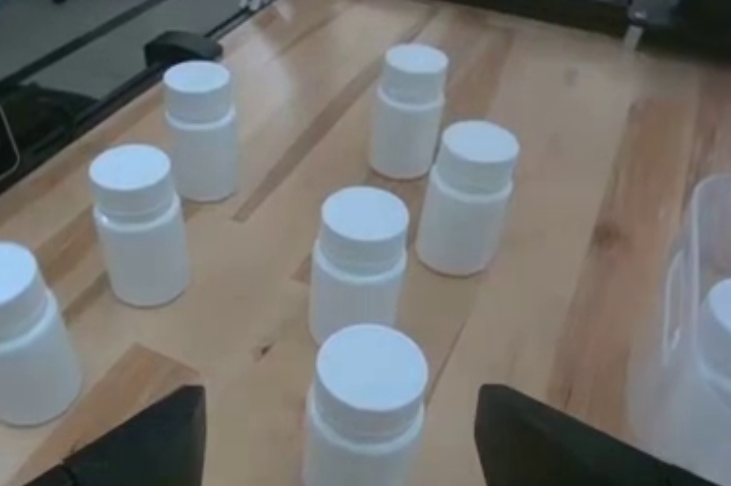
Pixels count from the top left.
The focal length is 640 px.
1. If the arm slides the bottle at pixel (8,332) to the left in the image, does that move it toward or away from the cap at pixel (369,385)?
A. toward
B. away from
B
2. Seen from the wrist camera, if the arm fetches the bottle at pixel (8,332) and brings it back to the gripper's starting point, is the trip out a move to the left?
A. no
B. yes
B
